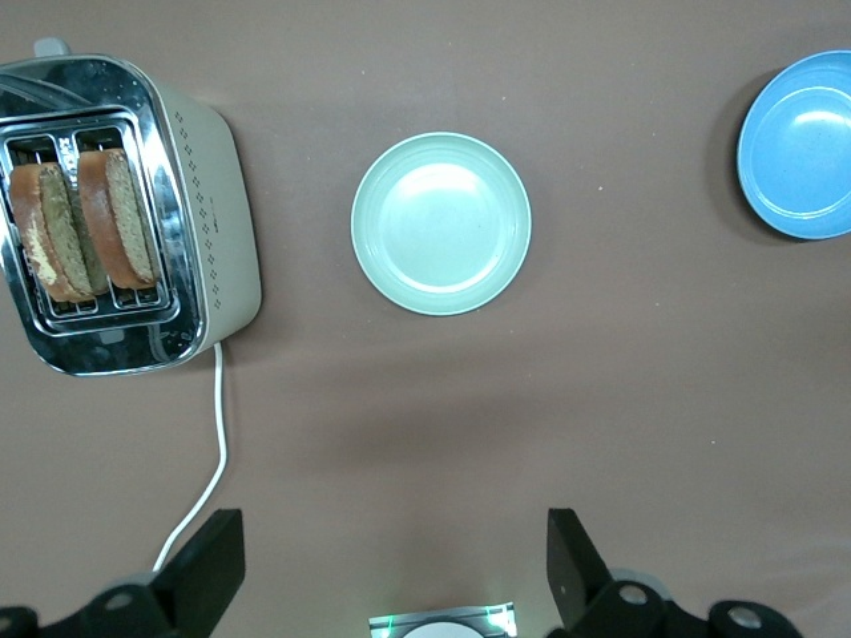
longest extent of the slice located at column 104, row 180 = 10.4 cm
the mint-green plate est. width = 19.7 cm
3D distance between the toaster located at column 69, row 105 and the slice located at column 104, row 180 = 7.2 cm
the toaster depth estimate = 38.6 cm
